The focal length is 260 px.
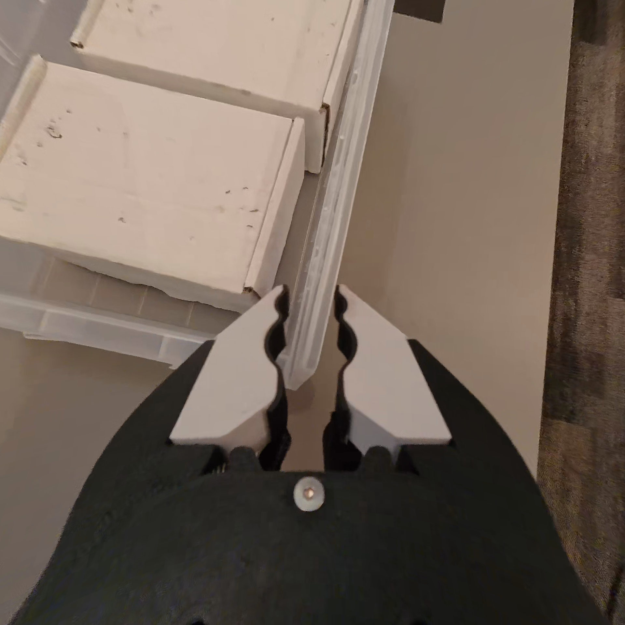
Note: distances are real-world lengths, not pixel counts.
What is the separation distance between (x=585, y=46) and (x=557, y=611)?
2.042 meters

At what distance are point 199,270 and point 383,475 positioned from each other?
12.2 centimetres

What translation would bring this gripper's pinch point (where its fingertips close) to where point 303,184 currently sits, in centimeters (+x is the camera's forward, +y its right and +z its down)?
(5.4, -0.7, -8.6)

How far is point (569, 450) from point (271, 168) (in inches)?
50.95

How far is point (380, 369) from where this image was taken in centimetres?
8.2

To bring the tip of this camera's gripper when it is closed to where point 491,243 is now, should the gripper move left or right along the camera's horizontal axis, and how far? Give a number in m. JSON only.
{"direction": "right", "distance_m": 0.139}

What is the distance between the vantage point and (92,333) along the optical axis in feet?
0.464

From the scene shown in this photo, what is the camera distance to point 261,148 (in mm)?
145

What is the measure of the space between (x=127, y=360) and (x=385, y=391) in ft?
0.600

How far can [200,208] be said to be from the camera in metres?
0.139

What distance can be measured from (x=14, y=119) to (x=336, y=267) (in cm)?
19.4

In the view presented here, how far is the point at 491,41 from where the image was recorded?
0.234 m

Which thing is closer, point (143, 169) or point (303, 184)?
point (143, 169)

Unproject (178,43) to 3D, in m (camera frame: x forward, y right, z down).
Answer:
(0.154, -0.079, -0.158)

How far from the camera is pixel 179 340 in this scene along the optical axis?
0.470 feet

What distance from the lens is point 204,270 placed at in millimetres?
135

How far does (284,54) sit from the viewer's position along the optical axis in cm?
15.5

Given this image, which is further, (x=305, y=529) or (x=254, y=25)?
(x=254, y=25)

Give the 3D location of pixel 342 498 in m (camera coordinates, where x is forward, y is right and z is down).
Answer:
(0.049, 0.006, 0.035)

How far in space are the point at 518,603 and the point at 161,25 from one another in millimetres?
270

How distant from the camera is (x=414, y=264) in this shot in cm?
20.0

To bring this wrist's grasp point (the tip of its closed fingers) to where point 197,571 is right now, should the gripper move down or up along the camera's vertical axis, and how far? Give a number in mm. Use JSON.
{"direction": "down", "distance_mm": 55}

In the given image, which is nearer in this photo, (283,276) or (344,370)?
(344,370)

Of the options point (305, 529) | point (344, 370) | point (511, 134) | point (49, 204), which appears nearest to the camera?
point (305, 529)

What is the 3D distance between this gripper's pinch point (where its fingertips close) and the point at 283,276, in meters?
0.049

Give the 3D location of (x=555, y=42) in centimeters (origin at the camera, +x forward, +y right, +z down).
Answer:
(23.6, 21.9, -24.3)

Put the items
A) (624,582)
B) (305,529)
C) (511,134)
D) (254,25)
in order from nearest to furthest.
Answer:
(305,529)
(254,25)
(511,134)
(624,582)
